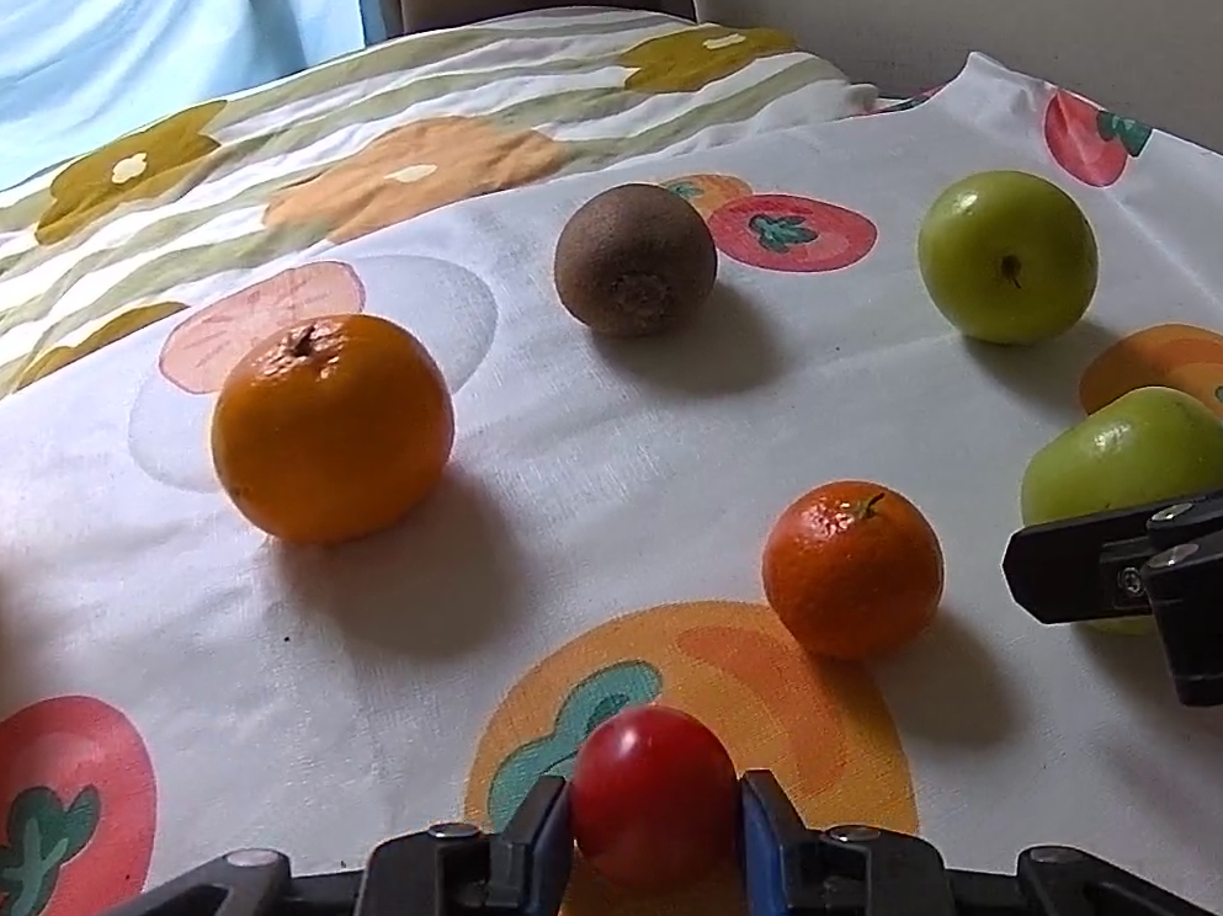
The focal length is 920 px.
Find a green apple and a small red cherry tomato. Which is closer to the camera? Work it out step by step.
Green apple: pixel (1003, 245), depth: about 23.0 cm
Small red cherry tomato: pixel (654, 789), depth: about 13.8 cm
Comparison: 13.8 < 23.0
Closer to the camera: small red cherry tomato
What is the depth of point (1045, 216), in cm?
22.9
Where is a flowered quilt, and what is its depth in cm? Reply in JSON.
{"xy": [120, 239], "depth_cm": 79.9}
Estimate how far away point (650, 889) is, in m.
0.146
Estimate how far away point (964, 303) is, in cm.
24.3
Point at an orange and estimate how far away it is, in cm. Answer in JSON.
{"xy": [333, 422], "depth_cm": 20.0}
